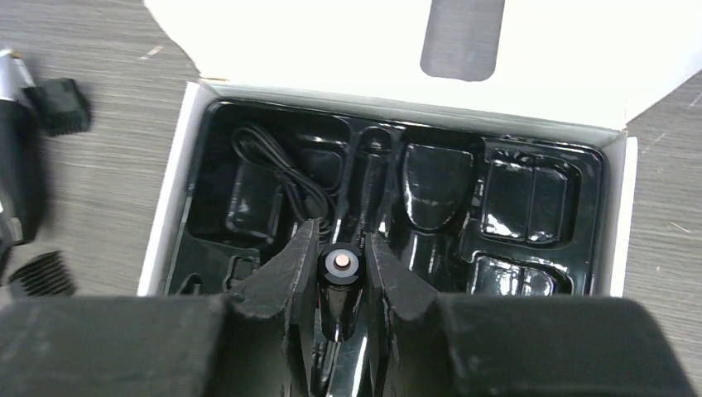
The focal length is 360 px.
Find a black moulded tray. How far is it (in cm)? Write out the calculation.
Location: (478, 200)
Opposite edges: (190, 196), (600, 218)
Span in the image = sqrt((600 - 190)^2 + (218 - 196)^2) = 411 px
True span: about 25.0 cm
Distance from the camera = focal length * true span / span in the image = 360 * 25.0 / 411 = 21.9 cm
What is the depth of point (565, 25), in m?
0.209
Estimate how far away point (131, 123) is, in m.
0.319
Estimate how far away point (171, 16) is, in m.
0.207
